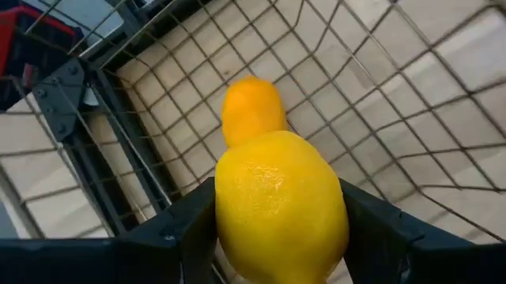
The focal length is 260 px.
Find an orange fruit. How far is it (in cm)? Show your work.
Location: (251, 111)
Opposite edges: (220, 118), (280, 98)
Size in pixels = √((280 − 220)² + (118 − 98)²) = 63 px
True size ≈ 4.6 cm
Distance = focal length × true size ÷ size in pixels = 260 × 4.6 ÷ 63 = 19.0 cm
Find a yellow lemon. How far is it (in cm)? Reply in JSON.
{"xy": [278, 207], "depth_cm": 7.5}
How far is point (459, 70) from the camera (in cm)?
19.8
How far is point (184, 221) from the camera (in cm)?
6.6
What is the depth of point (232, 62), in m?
0.233
